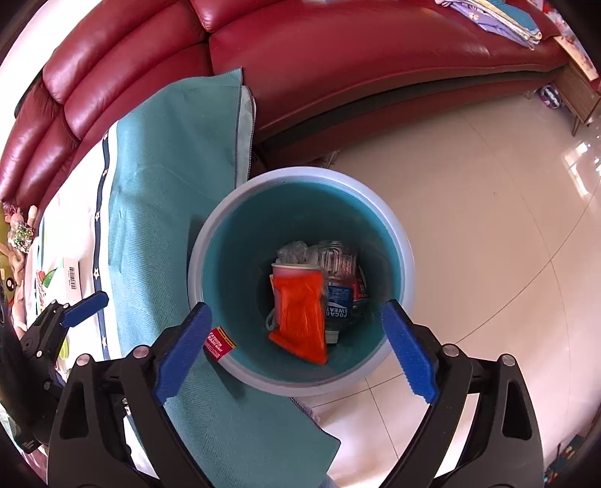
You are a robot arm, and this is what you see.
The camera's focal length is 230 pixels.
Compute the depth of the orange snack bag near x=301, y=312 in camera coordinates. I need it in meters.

0.27 m.

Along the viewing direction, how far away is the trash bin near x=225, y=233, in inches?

11 in.

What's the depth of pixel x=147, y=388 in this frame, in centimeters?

5 cm.

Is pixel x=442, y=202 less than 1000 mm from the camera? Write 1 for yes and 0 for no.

1

